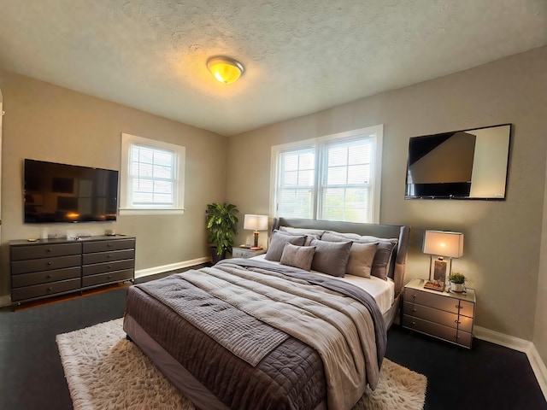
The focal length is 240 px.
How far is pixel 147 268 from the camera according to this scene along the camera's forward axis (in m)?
4.25

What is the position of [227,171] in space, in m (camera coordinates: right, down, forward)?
(-1.04, -0.77, 5.46)

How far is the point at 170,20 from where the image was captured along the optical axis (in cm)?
206

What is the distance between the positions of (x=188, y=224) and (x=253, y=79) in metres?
3.09

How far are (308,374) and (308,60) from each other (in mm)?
2737

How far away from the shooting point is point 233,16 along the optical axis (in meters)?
1.99

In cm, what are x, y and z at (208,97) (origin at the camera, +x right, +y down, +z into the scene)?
(-96, -157, 351)

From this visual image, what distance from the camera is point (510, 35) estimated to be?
2.10 metres

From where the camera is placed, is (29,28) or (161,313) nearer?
(161,313)

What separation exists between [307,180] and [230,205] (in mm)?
1905

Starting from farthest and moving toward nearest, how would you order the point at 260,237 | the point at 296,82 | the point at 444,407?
the point at 260,237
the point at 296,82
the point at 444,407

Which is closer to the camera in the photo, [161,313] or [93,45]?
[161,313]

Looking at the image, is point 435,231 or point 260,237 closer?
point 435,231

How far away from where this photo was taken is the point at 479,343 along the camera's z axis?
239 cm

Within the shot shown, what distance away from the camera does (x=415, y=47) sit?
7.52ft

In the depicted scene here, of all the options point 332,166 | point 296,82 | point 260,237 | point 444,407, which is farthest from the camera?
point 260,237

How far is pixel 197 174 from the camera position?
492 centimetres

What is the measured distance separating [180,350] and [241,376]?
22.5 inches

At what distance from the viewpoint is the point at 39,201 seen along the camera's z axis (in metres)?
3.16

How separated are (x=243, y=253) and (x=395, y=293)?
238 centimetres

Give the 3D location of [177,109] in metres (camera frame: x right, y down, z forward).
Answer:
(-1.61, -1.60, 4.01)

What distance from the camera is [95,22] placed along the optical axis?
82.4 inches

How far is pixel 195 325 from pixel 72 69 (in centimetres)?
331
